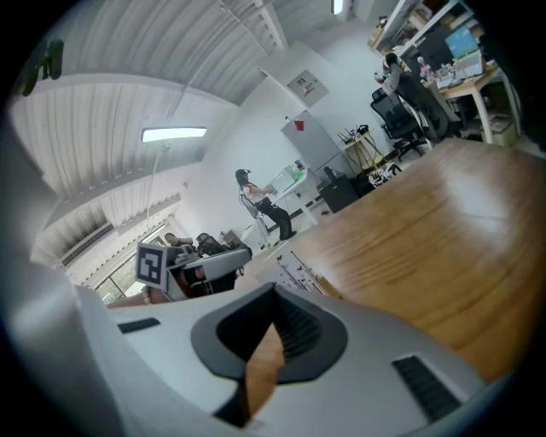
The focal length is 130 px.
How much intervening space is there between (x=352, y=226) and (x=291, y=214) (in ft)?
8.898

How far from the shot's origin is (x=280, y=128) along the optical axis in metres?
2.225

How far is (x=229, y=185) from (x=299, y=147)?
2.096 meters

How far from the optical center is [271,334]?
0.749 ft

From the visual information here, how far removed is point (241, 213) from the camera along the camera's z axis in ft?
11.463

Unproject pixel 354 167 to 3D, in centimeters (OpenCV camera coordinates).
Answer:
(142.8, -86.4, 195.4)

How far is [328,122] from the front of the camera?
5.890 feet

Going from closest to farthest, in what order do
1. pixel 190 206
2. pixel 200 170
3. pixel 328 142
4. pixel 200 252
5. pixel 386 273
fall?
pixel 386 273, pixel 328 142, pixel 200 252, pixel 200 170, pixel 190 206

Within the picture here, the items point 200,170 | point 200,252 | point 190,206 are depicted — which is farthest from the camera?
point 190,206

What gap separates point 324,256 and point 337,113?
246.5cm

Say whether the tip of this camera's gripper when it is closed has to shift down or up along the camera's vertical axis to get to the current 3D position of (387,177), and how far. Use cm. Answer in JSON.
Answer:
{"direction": "up", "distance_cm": 50.8}

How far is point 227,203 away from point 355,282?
362.0cm

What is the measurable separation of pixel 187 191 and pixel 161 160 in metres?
1.832

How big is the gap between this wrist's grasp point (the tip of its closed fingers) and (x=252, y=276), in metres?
0.466

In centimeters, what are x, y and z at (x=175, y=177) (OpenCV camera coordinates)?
(-274.0, -112.6, 304.0)

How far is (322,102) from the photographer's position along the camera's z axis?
5.457 ft

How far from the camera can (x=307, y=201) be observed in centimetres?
268.0

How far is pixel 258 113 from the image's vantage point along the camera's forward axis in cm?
218.7

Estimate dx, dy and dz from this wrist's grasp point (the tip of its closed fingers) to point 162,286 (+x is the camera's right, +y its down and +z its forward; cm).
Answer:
(-15.8, 5.1, 3.8)

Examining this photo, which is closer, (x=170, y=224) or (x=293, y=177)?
(x=293, y=177)

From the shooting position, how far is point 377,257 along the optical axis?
0.207 metres

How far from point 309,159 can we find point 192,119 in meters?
2.269

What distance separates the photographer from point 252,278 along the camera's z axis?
0.515 m

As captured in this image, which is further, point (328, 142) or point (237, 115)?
point (237, 115)

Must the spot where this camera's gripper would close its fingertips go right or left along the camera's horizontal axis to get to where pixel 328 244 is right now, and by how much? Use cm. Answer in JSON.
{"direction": "right", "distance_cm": 16.9}

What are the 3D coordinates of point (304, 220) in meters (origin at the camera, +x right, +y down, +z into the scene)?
(0.675, 0.074, 2.648)

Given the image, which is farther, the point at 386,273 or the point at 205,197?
the point at 205,197
